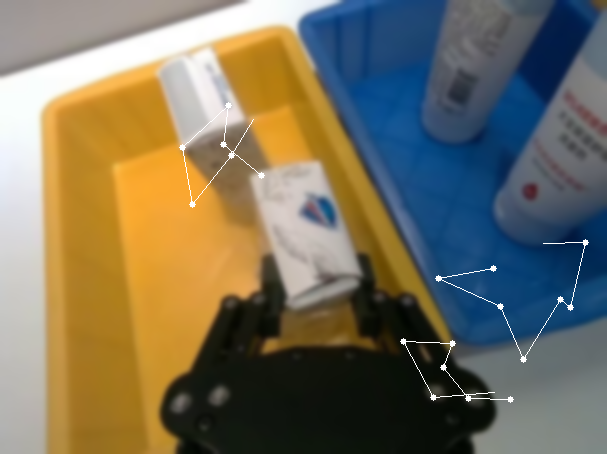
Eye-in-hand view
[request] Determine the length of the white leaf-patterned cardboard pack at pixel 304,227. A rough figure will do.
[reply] Approximately 6 cm
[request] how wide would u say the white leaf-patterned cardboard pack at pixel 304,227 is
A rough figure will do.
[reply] Approximately 3 cm
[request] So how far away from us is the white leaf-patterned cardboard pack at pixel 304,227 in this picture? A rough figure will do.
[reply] Approximately 15 cm
